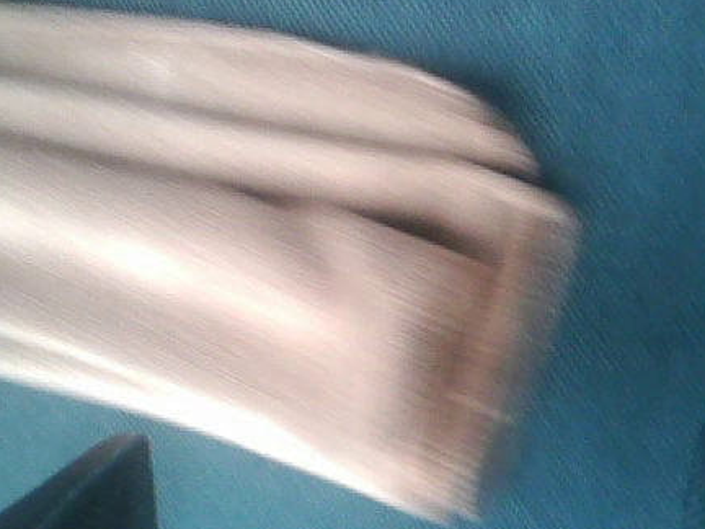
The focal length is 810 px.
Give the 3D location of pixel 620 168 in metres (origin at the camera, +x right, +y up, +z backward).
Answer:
(0.065, 0.023, -0.195)

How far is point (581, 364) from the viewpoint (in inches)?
7.93

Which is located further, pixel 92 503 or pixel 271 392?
pixel 271 392

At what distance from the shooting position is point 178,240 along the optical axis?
23.5 cm

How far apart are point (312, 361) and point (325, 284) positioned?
0.02 m

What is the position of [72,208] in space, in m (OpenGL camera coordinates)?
(-0.082, 0.017, -0.249)

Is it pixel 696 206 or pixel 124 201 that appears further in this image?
pixel 124 201

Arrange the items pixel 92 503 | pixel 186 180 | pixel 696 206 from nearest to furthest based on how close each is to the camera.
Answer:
pixel 92 503 → pixel 696 206 → pixel 186 180

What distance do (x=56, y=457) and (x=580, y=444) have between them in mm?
176

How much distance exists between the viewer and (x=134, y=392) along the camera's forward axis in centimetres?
25.8

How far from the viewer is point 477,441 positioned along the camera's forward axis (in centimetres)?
21.3

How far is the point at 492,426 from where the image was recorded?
0.695 feet

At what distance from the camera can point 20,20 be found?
0.27 m

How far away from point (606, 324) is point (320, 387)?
7.9 cm

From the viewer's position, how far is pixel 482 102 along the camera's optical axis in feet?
0.69

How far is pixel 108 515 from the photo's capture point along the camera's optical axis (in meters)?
0.10

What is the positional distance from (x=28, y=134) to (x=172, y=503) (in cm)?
12.4

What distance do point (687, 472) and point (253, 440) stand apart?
0.12 metres

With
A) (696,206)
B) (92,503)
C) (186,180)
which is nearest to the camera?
(92,503)

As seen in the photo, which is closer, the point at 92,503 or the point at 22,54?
the point at 92,503

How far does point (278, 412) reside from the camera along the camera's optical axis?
0.762 ft

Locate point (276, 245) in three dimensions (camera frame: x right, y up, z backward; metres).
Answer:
(-0.021, 0.005, -0.226)

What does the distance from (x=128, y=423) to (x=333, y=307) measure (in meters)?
0.09
